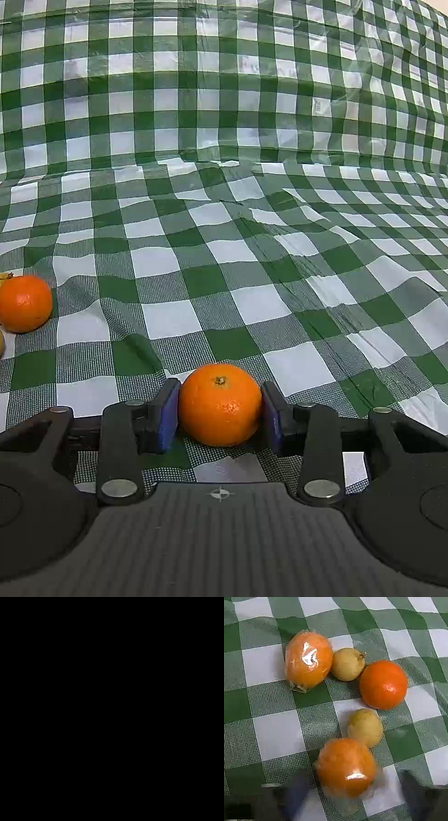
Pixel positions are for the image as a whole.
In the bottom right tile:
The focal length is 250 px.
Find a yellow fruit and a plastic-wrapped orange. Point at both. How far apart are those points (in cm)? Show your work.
Yellow fruit: at (365, 727), depth ≈ 17.1 cm
Plastic-wrapped orange: at (346, 768), depth ≈ 13.3 cm
Gap across the image ≈ 2.3 cm
Depth gap = 17.1 - 13.3 = 3.8 cm
Distance = sqrt(gap across the image^2 + depth gap^2) = sqrt(2.3^2 + 3.8^2) = 4.4 cm
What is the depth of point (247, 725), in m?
0.163
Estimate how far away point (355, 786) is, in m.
0.133
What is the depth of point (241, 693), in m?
0.169
